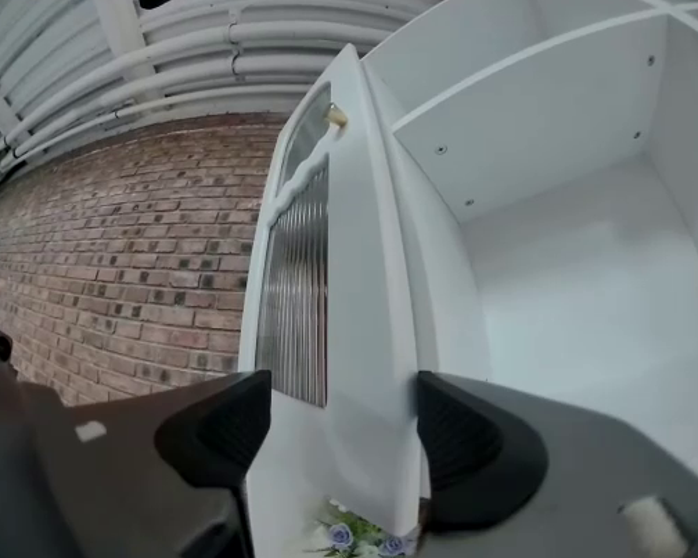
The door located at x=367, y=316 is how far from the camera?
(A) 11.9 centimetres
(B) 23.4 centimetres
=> (A) 11.9 centimetres
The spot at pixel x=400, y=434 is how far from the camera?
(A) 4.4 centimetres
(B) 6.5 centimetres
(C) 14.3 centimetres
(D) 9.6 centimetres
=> (D) 9.6 centimetres
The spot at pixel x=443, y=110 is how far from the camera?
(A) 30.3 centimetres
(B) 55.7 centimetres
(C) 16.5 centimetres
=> (C) 16.5 centimetres
